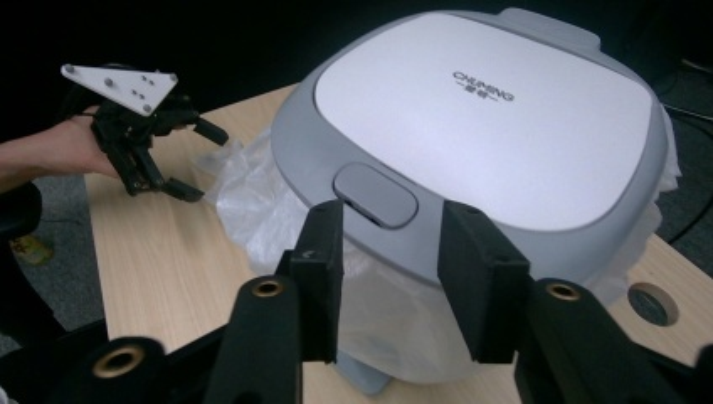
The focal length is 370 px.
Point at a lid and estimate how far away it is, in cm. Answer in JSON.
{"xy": [488, 127], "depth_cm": 18.6}
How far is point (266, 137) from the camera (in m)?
0.209
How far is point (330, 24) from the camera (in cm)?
68.4
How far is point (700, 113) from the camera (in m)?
1.543
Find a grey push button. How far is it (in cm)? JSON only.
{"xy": [375, 196], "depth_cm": 16.4}
